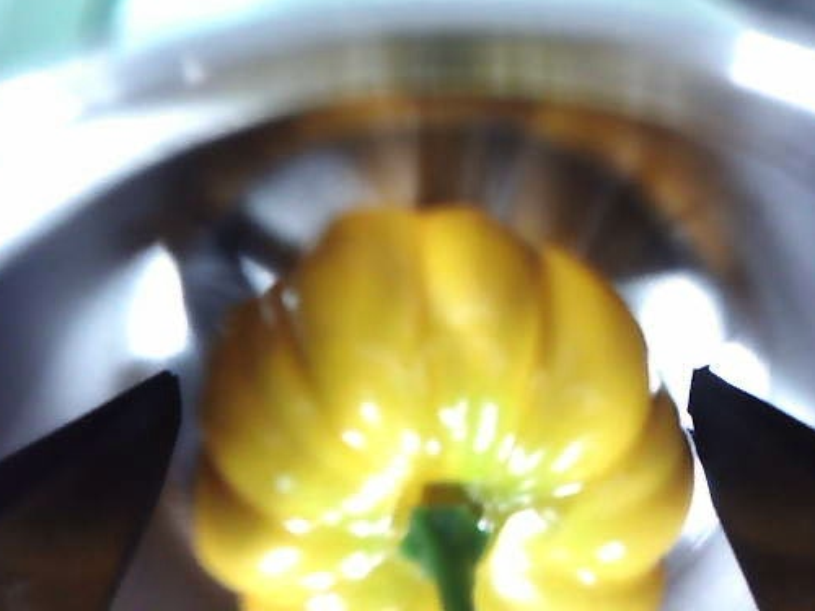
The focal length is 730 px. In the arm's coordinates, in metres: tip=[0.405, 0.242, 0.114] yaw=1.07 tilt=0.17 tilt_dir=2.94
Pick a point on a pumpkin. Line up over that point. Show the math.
Pumpkin: at (445, 400)
Spot straight below the gripper: (439, 394)
Offset right in the picture ~ 0.002 m
Offset up in the picture ~ 0.011 m
Picture right, in the arm's axes = (cos(yaw), sin(yaw)) = (cos(1.07), sin(1.07)) = (0.480, 0.877)
Picture up, in the arm's axes = (-sin(yaw), cos(yaw)) = (-0.877, 0.480)
Move = offset right * picture right + offset up * picture up = 0.002 * (0.480, 0.877) + 0.011 * (-0.877, 0.480) = (-0.009, 0.007) m
New position = tip + move = (0.405, 0.242) + (-0.009, 0.007) = (0.396, 0.249) m
Length of the move = sqrt((-0.009)**2 + 0.007**2) = 0.011 m
Already lined up (within 0.02 m)? 0.011 < 0.02, so yes
